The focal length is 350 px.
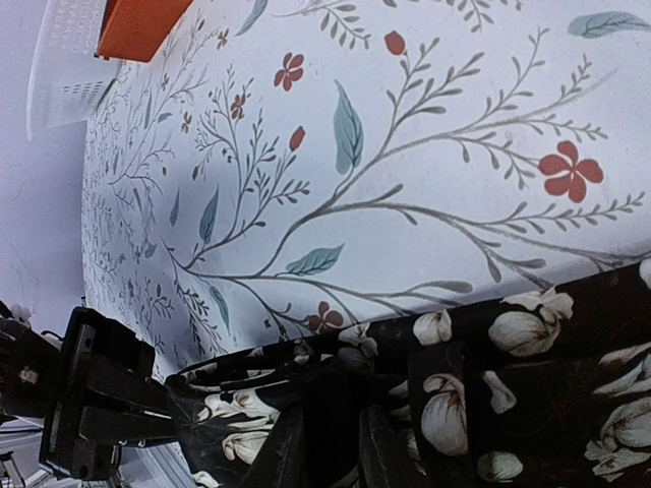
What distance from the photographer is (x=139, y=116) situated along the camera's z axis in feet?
0.837

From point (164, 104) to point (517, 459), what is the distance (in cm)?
26.5

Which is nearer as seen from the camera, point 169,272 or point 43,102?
point 169,272

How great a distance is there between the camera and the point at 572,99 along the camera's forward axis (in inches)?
2.41

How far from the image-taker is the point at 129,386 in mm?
148

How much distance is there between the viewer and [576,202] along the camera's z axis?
0.064 metres

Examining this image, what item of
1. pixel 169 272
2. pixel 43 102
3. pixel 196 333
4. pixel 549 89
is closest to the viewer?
pixel 549 89

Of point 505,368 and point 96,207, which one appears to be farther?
point 96,207

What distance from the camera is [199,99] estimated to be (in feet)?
0.576

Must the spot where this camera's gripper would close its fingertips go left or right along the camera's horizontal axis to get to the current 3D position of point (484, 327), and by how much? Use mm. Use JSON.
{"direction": "right", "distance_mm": 35}

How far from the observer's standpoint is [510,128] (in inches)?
2.87

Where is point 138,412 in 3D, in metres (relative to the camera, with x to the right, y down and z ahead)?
(-0.097, 0.087, 0.145)

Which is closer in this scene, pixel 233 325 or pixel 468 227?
pixel 468 227

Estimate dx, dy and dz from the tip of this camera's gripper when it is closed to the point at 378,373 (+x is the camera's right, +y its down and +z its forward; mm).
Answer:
(14, -14, 3)

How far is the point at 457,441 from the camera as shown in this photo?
0.066 m

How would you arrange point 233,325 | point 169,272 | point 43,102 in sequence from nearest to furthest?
point 233,325, point 169,272, point 43,102

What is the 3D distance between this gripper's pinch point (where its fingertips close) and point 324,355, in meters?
0.022

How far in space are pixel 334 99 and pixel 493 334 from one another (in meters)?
0.087

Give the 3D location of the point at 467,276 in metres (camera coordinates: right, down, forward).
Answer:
(0.036, 0.009, 0.083)

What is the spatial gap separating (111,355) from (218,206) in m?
0.118

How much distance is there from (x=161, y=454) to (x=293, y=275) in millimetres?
316

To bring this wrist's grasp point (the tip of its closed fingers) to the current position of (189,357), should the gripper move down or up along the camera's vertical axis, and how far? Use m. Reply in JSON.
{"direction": "down", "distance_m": 0.021}

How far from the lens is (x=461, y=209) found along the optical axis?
84 millimetres

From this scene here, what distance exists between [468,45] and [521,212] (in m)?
0.046

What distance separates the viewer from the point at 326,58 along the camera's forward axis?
11.1 centimetres

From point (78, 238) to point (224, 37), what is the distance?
58.4 cm

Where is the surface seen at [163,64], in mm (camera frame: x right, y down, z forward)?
(-124, -134, 219)
